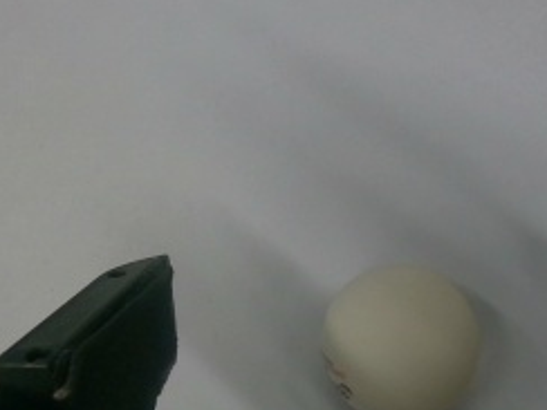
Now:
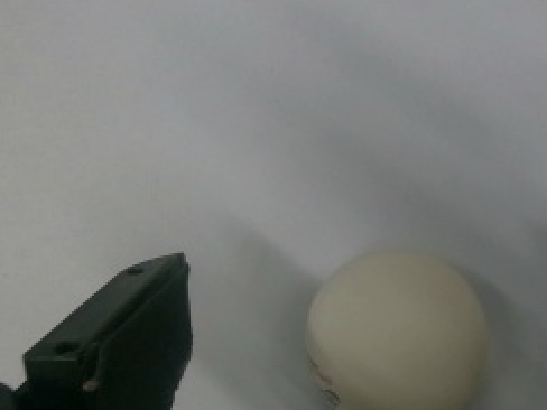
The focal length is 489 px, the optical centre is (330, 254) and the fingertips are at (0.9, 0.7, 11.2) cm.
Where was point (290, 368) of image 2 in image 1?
[301, 367]
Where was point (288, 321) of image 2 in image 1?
[298, 324]
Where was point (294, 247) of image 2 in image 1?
[305, 261]
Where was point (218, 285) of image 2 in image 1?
[229, 290]
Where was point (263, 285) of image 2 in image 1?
[275, 293]
